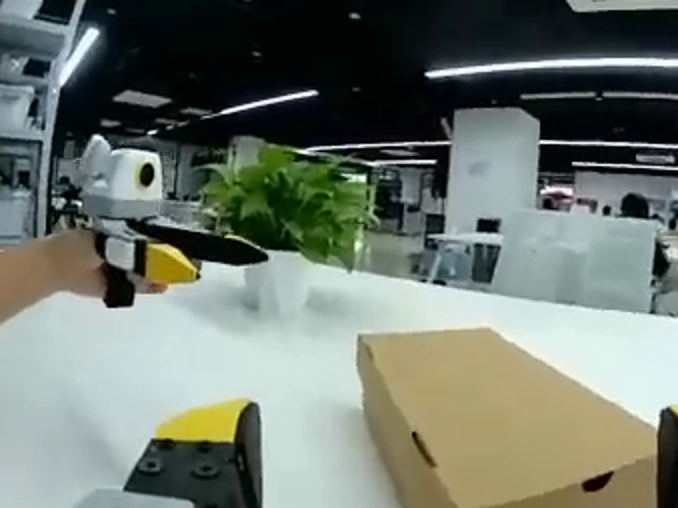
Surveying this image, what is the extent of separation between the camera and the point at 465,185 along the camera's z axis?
4844mm

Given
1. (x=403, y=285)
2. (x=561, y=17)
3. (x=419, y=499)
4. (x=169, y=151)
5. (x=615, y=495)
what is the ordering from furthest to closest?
(x=169, y=151), (x=561, y=17), (x=403, y=285), (x=419, y=499), (x=615, y=495)

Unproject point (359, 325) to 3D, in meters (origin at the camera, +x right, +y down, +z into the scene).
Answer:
(0.037, 0.139, 0.821)

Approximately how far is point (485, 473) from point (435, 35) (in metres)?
3.83

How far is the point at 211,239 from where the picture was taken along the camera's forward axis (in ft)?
1.32

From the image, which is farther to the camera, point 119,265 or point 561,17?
point 561,17

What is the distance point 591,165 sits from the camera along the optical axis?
14.727ft

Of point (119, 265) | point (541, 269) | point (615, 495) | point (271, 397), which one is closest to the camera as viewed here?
point (615, 495)

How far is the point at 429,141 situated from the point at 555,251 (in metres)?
4.24

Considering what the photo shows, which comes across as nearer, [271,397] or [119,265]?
[119,265]

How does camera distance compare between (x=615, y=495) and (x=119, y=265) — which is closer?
(x=615, y=495)

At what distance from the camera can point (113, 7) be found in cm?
302.7

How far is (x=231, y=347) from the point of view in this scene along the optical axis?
65.5 cm

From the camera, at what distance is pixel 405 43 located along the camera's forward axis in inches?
140.93

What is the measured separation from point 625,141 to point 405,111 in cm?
287.2

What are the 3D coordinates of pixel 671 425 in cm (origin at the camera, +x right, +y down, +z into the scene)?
(8.4, 4.9, 7.9)

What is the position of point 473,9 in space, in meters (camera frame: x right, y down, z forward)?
(0.960, -1.925, 2.759)

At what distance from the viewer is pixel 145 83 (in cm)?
494.0

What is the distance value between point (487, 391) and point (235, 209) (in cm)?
65.9

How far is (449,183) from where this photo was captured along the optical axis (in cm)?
490.4

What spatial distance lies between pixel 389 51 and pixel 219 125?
287.1 centimetres

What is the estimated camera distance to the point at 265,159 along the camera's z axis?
0.81m

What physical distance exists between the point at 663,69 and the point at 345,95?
12.542 feet
